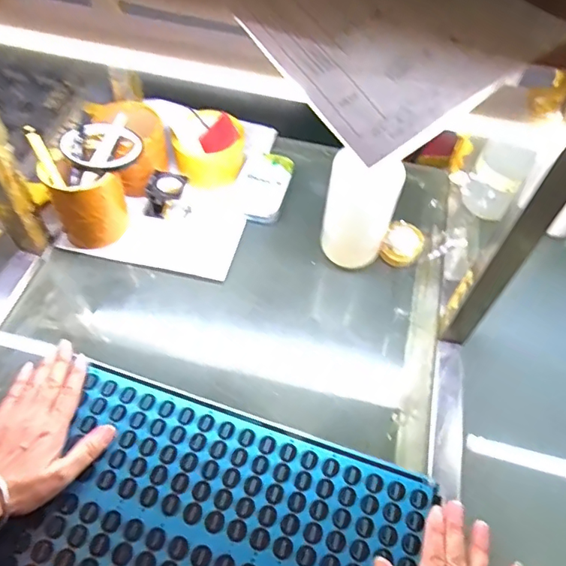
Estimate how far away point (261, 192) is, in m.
0.660
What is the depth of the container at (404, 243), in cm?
62.5
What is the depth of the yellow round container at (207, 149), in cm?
66.8
